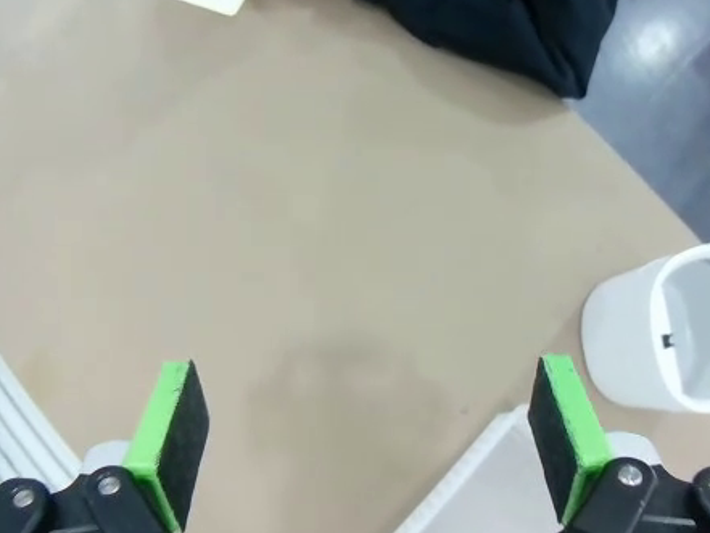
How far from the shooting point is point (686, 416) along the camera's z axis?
1.703 feet

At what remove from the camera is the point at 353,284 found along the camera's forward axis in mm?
530

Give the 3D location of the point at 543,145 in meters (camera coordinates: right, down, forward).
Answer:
(0.188, -0.121, 0.560)

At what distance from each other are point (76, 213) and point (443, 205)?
0.357m

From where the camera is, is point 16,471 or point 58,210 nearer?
point 58,210

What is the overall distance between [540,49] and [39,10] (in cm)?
55.4

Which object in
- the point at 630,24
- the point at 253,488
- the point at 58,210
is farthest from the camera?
the point at 630,24

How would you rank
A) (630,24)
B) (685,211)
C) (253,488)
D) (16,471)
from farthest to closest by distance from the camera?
(630,24), (685,211), (16,471), (253,488)

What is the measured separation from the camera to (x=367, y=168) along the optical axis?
0.549 m

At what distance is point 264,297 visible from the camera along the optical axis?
0.525 metres

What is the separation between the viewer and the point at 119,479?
95 millimetres

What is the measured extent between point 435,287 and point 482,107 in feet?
0.623

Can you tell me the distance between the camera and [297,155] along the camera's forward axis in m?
0.548

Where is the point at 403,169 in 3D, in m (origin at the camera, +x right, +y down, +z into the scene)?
(0.045, -0.091, 0.550)

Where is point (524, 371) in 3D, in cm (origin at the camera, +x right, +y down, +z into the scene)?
(15.4, 9.8, 52.1)

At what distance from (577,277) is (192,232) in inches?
14.48

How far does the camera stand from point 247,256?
20.88 inches

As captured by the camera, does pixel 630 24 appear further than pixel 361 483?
Yes

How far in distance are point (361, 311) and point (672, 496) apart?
1.443 ft

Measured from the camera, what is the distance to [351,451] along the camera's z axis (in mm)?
504

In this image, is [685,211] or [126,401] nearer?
[126,401]

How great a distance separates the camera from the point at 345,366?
51.7 cm

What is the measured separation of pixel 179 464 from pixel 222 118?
482 millimetres
